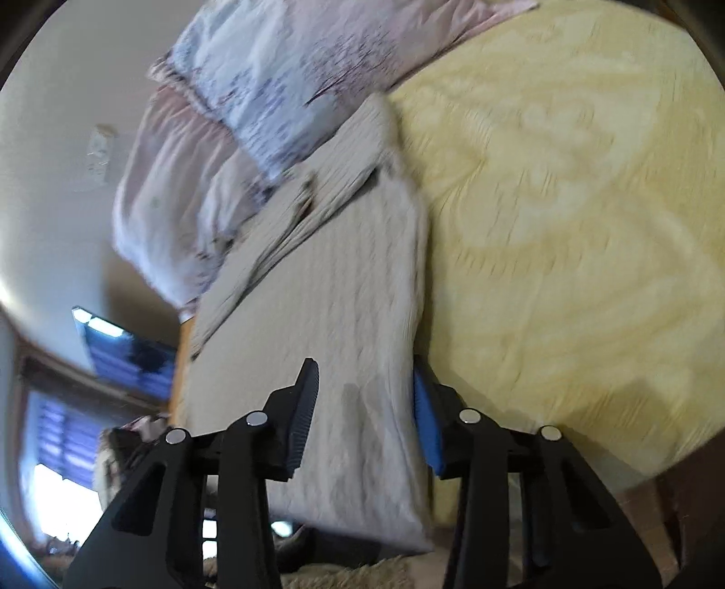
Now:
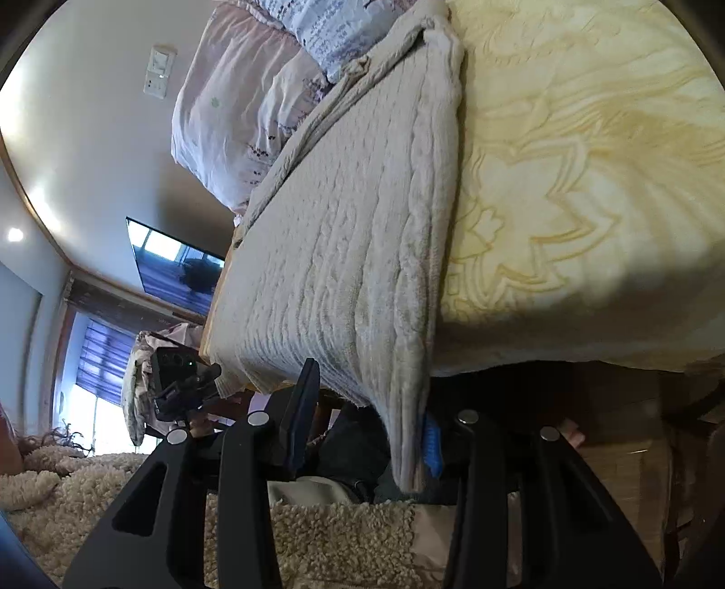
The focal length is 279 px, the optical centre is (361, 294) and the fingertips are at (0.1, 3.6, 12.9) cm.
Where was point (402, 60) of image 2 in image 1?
[352, 197]
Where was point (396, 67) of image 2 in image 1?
[345, 204]
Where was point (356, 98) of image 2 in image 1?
[307, 234]
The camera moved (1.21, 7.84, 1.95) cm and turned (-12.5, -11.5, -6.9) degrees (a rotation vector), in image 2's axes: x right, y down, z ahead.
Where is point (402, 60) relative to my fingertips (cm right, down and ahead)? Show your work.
In image 1: (352, 197)
Lens distortion: too large to triangulate
Depth ≈ 17.3 cm
Right of the camera ≈ 3.5 cm
Down from the camera ≈ -19.9 cm
From the fingertips = (right, down, depth) − fingertips = (3.5, -19.9, 17.3) − (0.1, 3.6, 12.9) = (3.4, -23.5, 4.4) cm
Between the fingers? no
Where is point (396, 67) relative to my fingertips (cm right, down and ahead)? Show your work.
In image 1: (345, 204)
Lens distortion: too large to triangulate
Depth ≈ 18.0 cm
Right of the camera ≈ 3.0 cm
Down from the camera ≈ -19.6 cm
From the fingertips = (right, down, depth) − fingertips = (3.0, -19.6, 18.0) − (0.1, 3.6, 12.9) = (2.9, -23.2, 5.1) cm
Between the fingers? no
